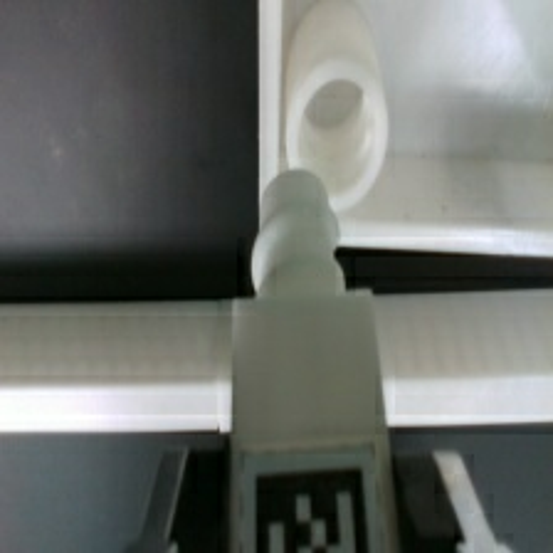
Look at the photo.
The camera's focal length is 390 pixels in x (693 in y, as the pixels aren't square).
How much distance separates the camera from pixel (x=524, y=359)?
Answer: I'd estimate 7.1 inches.
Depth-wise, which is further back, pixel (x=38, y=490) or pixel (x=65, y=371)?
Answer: Pixel (x=38, y=490), it's more distant.
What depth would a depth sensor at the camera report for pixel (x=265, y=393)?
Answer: Roughly 2.9 inches.
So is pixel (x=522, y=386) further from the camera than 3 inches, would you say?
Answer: Yes
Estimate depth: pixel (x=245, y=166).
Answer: Its depth is about 6.6 inches.
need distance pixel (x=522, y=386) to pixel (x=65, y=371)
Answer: Best guess: 8.2 inches.
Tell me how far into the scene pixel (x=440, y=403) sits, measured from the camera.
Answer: Somewhere near 7.2 inches.
